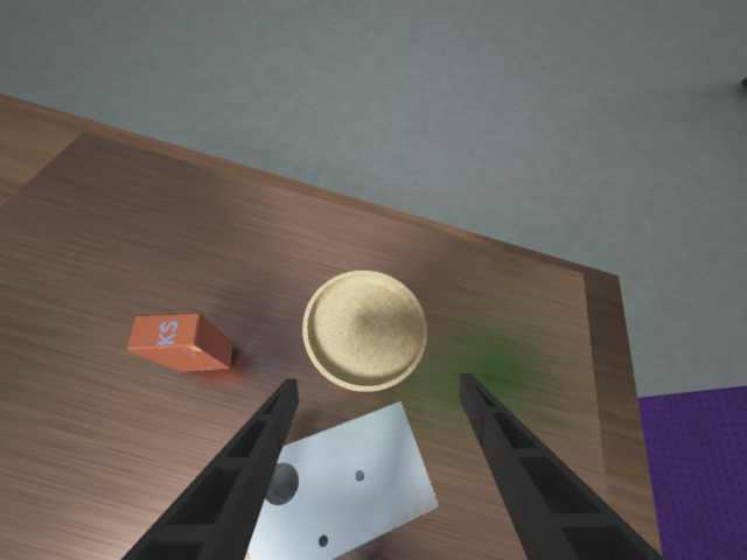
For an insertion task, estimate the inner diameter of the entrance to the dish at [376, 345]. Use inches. About 3.0 in
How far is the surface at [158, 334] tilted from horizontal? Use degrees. About 0 deg
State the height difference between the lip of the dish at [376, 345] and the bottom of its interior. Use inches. About 0.4 in
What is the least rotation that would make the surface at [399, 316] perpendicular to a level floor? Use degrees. About 90 deg
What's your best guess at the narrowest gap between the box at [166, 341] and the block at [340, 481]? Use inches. About 2.1 in
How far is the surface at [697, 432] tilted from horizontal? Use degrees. About 90 deg
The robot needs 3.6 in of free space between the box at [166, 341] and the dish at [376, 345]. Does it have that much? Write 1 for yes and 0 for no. 0
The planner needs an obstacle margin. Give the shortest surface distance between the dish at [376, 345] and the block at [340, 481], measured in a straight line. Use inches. About 0.4 in
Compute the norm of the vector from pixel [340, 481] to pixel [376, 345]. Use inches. About 3.1 in
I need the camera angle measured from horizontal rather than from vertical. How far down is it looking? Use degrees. About 62 deg
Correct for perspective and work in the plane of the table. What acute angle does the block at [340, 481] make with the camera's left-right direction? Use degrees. About 20 deg
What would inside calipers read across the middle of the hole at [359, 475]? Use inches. About 0.2 in
